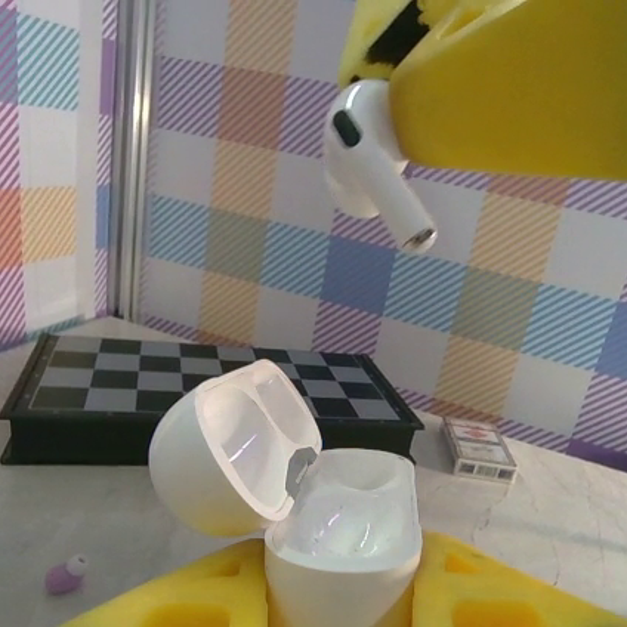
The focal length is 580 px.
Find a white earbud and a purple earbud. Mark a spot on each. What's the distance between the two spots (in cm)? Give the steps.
White earbud: pixel (364, 158), depth ≈ 8.5 cm
Purple earbud: pixel (62, 580), depth ≈ 34.1 cm
Difference in the image plane ≈ 23.1 cm
Depth difference = 34.1 − 8.5 = 25.6 cm
Total distance = √(difference in the image plane² + depth difference²) = √(23.1² + 25.6²) = 34.5 cm
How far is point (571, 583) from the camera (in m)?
0.434
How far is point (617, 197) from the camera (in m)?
0.627
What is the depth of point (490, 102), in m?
0.085
